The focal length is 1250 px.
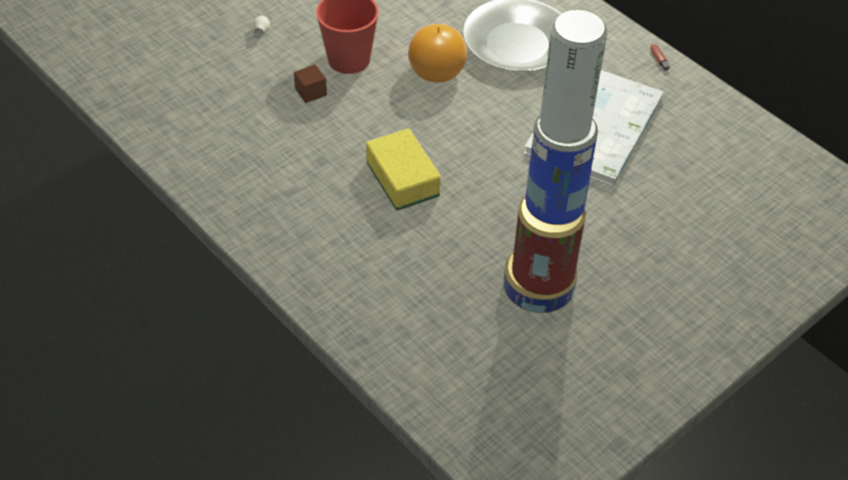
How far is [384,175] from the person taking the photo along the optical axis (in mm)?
1548

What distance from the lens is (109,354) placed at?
2.358 metres

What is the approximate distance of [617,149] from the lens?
1610 millimetres

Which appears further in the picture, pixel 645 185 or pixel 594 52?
pixel 645 185

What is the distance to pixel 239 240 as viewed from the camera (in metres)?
1.517

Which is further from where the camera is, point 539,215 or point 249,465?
point 249,465

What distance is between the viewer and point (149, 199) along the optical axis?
261.5 cm

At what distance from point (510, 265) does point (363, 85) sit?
0.389m

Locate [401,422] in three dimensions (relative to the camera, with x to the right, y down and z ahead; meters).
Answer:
(-0.024, 0.198, 1.355)

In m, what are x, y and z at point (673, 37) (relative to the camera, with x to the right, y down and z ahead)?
(0.452, -0.367, 2.264)

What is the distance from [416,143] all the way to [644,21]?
882 millimetres

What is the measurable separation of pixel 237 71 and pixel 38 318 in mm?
933

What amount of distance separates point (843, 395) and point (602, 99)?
98.2cm

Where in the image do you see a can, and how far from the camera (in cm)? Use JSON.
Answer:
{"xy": [545, 253], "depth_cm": 136.6}

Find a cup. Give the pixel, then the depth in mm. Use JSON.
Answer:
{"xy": [348, 44], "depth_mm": 1662}

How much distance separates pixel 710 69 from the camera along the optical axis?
7.322 ft

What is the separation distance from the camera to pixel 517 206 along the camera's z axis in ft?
5.125

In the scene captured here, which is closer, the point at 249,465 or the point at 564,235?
the point at 564,235

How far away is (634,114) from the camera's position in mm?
1653
